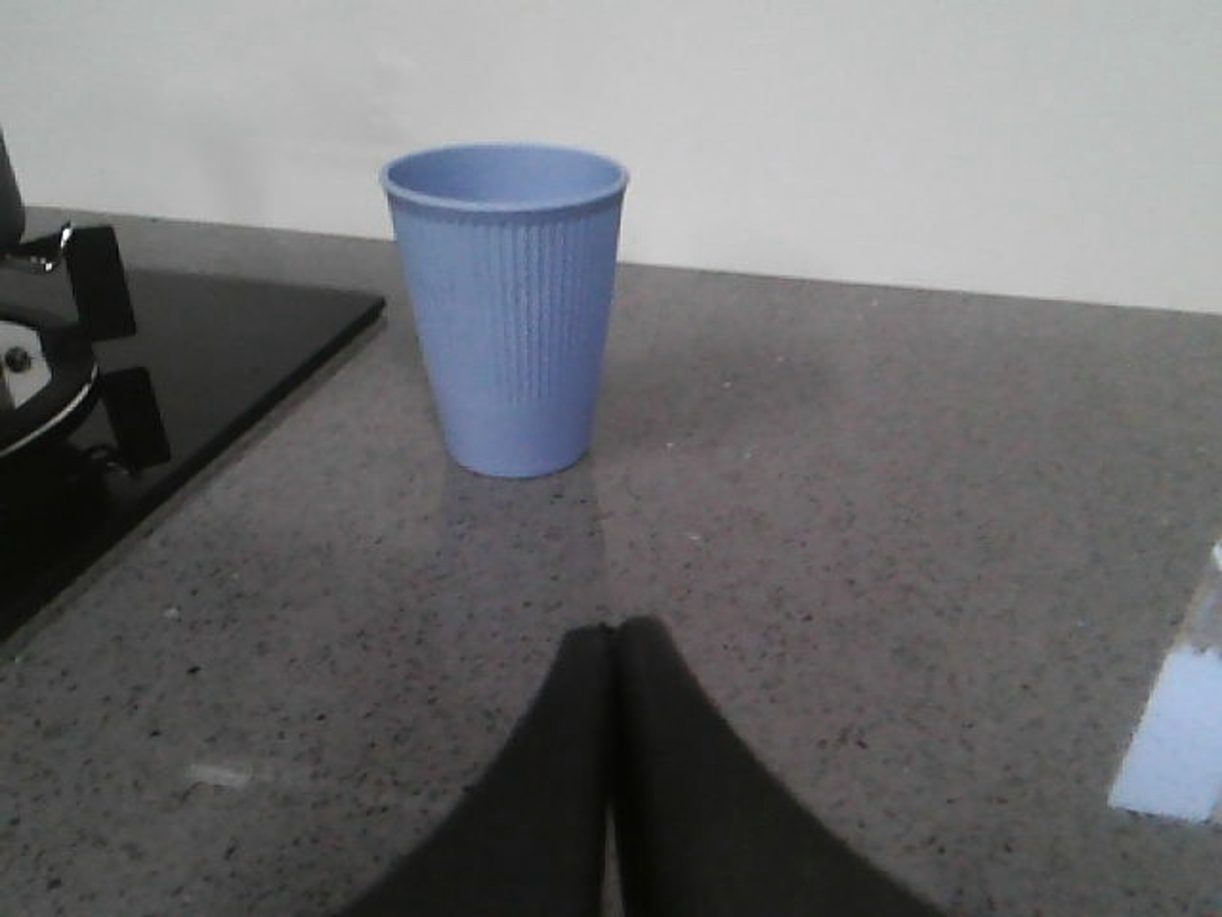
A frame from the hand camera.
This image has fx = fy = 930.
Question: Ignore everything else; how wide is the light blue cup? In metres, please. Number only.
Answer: 0.068

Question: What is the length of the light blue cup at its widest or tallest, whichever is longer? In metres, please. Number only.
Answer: 0.121

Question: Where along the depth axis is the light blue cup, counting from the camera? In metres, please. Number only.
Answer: 0.283

